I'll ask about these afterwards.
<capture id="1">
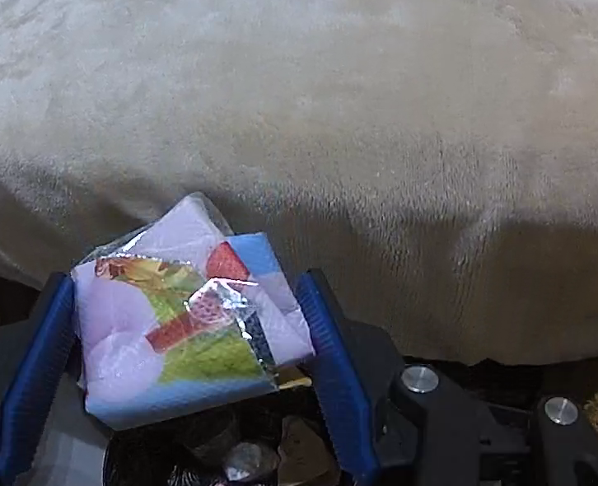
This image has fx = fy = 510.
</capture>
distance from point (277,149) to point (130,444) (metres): 0.396
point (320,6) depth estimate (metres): 0.246
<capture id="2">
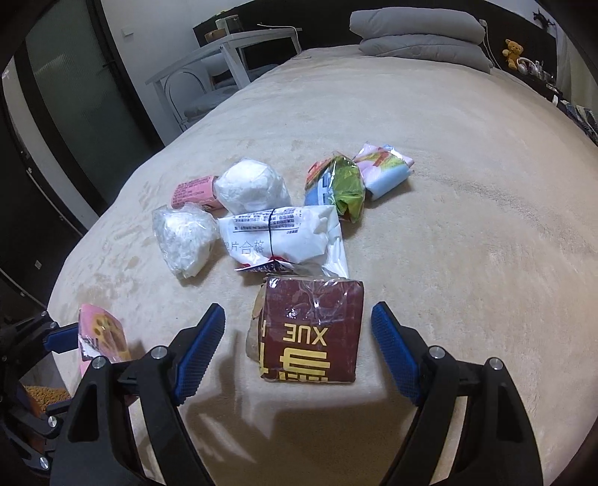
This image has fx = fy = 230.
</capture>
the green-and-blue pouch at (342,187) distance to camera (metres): 0.152
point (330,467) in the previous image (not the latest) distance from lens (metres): 0.518
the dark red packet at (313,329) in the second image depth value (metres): 0.105
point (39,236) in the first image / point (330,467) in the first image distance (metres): 0.401
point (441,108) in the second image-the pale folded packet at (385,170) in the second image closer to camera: pale folded packet at (385,170) in the second image
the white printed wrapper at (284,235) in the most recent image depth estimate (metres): 0.133
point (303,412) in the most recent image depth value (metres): 0.102
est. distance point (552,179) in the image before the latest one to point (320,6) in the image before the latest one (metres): 0.147
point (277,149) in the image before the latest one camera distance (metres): 0.216
